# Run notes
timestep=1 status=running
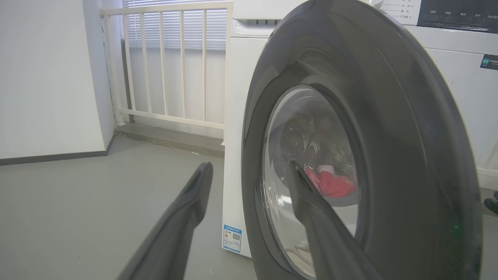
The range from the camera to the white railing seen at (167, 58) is 1.30 m.
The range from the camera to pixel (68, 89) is 1.09 m.
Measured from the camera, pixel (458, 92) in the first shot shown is 0.35 m away.
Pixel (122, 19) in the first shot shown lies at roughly 1.26 m from the camera.
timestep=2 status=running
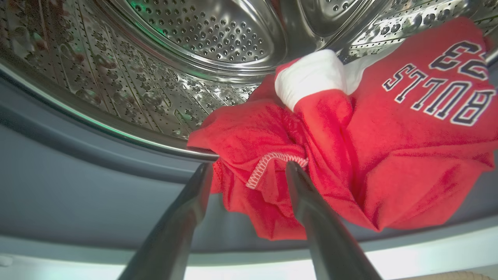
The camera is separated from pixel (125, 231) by 0.12 m.
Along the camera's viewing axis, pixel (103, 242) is 0.11 m out.
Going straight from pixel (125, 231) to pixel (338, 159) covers 0.15 m.
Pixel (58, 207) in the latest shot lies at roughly 0.10 m from the camera.
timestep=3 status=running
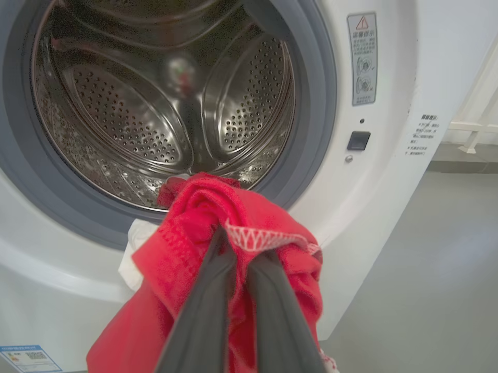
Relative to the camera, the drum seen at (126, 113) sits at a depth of 0.54 m.
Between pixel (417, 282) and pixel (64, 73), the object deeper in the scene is pixel (417, 282).
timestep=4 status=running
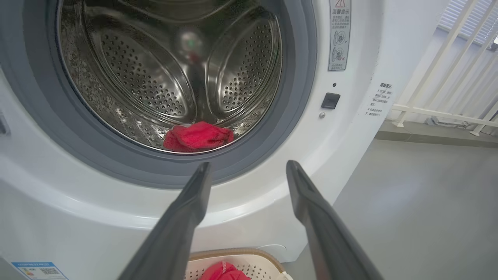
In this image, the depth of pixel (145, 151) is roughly 0.31 m.
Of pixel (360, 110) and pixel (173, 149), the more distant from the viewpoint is pixel (173, 149).
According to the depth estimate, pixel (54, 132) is 0.20 m from the camera.
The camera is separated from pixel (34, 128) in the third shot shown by 0.24 m.
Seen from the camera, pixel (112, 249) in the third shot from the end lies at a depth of 0.11 m.
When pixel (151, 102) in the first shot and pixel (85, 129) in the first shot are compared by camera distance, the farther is pixel (151, 102) in the first shot.
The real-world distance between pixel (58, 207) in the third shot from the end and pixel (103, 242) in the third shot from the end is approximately 0.03 m.
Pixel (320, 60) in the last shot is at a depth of 0.22 m.
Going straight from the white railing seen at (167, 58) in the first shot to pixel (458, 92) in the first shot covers 1.43 m.
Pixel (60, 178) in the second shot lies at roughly 0.11 m from the camera.
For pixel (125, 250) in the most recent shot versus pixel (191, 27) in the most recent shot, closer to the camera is pixel (125, 250) in the most recent shot.
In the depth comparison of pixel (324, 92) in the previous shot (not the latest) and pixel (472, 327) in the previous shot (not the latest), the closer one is pixel (324, 92) in the previous shot (not the latest).
